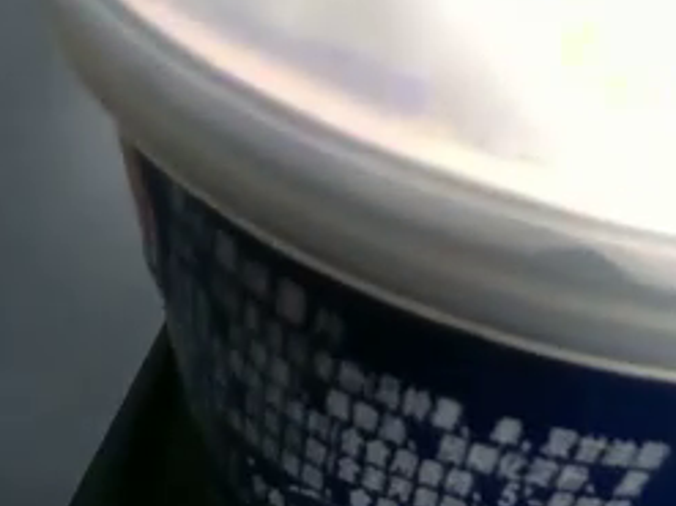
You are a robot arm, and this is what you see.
<question>Checking: how far is the surface at (36, 187) from my camera right now? Tell me briefly.</question>
<answer>About 327 millimeters.</answer>
<question>Checking: how far is the surface at (20, 132) from my camera right now? Tell me briefly.</question>
<answer>About 344 millimeters.</answer>
<question>Checking: how far is the surface at (86, 318) from my camera right now? Tell me briefly.</question>
<answer>About 291 millimeters.</answer>
<question>Checking: how far is the surface at (67, 359) from my camera right now? Tell me briefly.</question>
<answer>About 281 millimeters.</answer>
